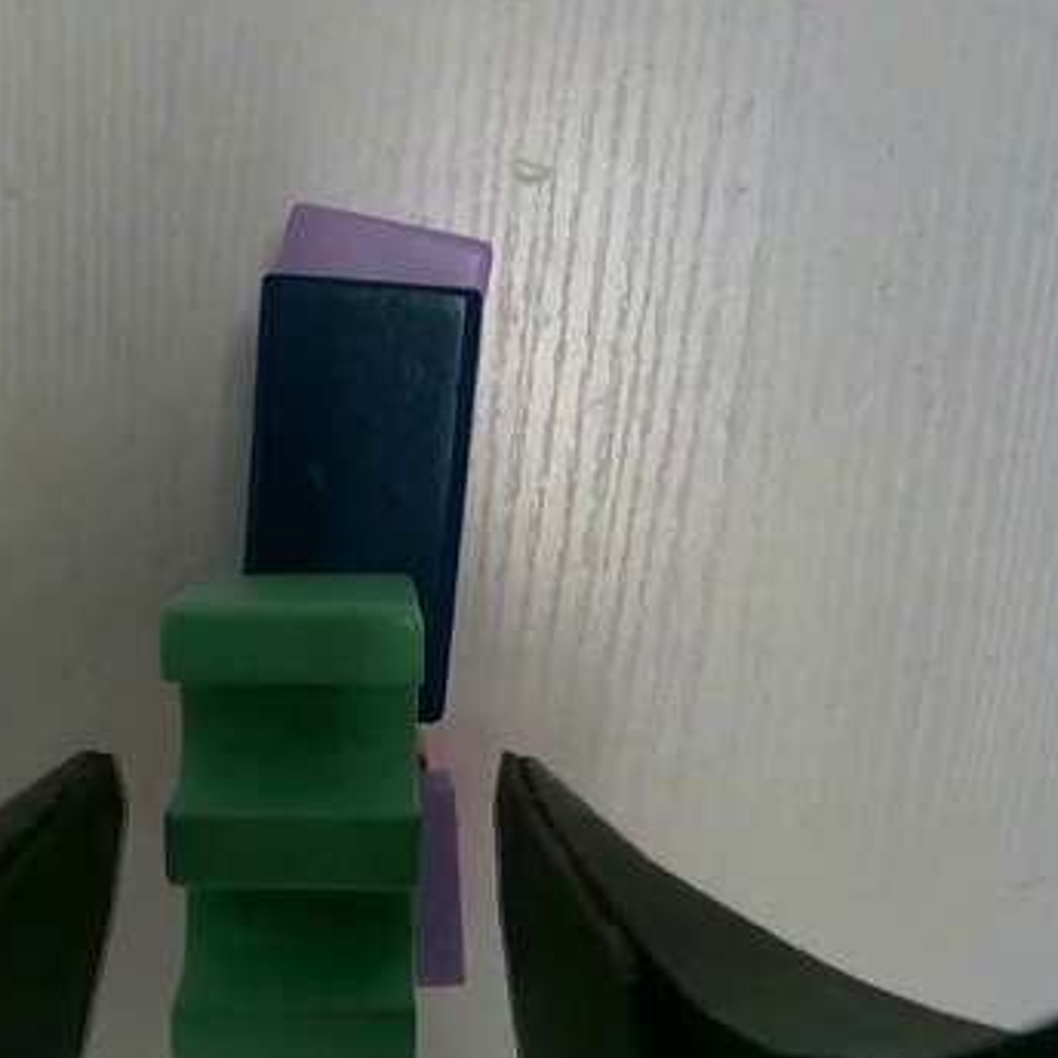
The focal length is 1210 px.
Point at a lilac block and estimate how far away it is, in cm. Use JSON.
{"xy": [382, 238], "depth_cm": 17.1}
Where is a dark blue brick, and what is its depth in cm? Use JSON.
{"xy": [361, 478], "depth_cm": 16.3}
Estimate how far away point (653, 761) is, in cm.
21.6
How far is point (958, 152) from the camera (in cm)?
19.6
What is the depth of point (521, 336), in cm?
20.3
